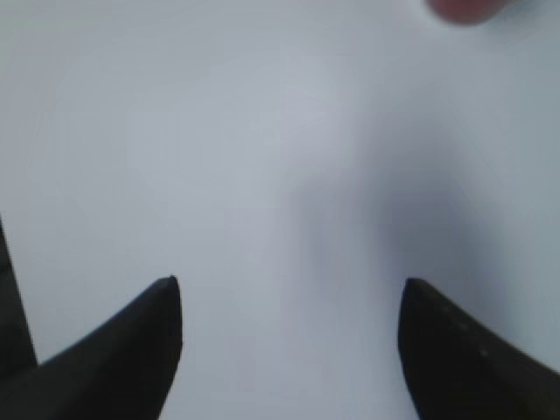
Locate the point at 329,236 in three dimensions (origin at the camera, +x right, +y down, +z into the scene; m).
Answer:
(0.032, 0.026, 0.292)

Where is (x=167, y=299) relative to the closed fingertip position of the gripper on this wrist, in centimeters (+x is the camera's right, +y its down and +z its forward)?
(-3.1, -0.7, -1.4)

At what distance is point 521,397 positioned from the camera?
6.6cm

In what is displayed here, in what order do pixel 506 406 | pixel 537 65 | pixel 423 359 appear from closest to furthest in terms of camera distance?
pixel 506 406 < pixel 423 359 < pixel 537 65

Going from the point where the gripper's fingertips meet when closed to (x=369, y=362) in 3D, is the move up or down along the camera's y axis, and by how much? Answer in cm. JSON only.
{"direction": "down", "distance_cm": 8.1}

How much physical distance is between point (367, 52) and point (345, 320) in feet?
0.587

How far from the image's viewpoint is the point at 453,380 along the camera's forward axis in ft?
0.284

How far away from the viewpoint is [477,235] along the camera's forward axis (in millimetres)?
274

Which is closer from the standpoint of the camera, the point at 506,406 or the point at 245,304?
the point at 506,406

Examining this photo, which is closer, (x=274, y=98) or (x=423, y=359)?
(x=423, y=359)

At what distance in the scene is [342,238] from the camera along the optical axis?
0.953 feet

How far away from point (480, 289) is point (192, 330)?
0.205m

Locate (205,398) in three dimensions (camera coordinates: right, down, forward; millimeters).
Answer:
(-59, 152, 327)

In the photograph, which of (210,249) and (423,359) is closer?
(423,359)

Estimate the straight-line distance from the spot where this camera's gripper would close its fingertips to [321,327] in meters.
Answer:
0.192

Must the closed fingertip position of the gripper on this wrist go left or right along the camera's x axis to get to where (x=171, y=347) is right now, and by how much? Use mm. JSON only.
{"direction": "left", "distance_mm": 30}

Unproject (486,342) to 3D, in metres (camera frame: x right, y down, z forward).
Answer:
(0.040, 0.028, 0.084)

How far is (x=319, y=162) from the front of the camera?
0.287 m

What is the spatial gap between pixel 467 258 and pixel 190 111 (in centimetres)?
21.1

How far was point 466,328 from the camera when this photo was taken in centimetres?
8.9

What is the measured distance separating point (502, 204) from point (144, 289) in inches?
10.09

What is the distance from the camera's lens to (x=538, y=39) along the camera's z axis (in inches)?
10.10

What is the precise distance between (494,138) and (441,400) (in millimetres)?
211

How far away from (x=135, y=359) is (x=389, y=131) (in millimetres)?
225

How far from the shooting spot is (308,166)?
28.9 cm

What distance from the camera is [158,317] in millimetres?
100

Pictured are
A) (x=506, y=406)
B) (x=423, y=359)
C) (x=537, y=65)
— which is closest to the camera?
(x=506, y=406)
